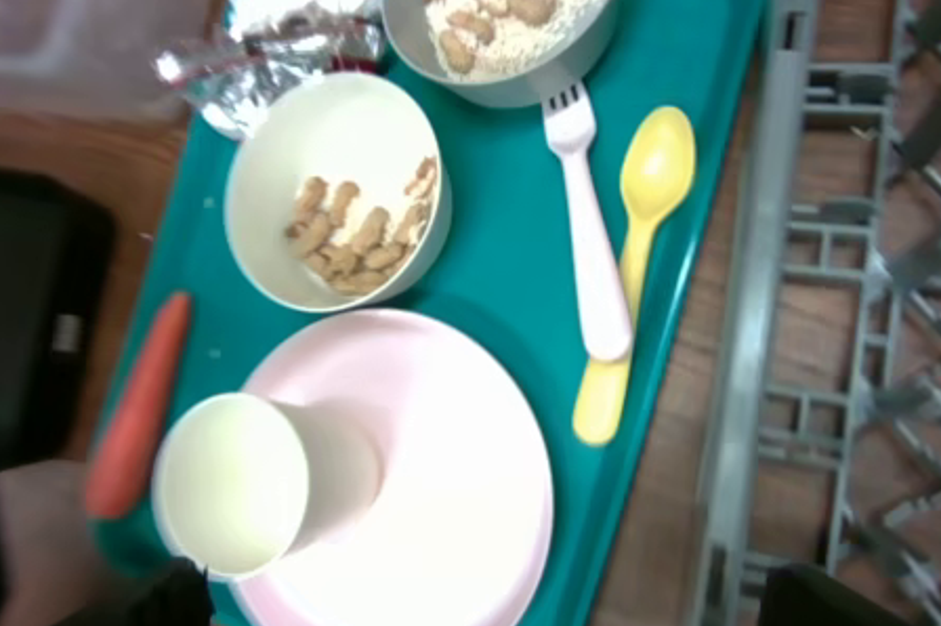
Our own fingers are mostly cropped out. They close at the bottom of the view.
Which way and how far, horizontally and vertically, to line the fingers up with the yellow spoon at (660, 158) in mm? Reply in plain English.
To point right at the yellow spoon at (660, 158), I need to shift 81 mm right and 19 mm up.

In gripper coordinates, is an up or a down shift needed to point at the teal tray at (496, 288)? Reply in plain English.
For pointing at the teal tray at (496, 288), the required vertical shift in the gripper frame is down.

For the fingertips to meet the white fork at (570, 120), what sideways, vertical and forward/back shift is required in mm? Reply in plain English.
Using the gripper's own axes, the move from the fingertips to the white fork at (570, 120) is 41 mm right, 33 mm up and 282 mm forward.

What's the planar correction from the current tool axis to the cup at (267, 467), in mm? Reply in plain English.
Aligning the claw with the cup at (267, 467) in the tool frame takes 92 mm left and 94 mm down.

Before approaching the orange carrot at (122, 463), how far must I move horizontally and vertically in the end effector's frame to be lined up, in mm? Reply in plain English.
The in-plane displacement from the gripper axis to the orange carrot at (122, 463) amounts to 208 mm left and 150 mm down.

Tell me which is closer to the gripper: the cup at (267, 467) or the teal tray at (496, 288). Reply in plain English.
Between the cup at (267, 467) and the teal tray at (496, 288), my fingertips are closest to the cup.

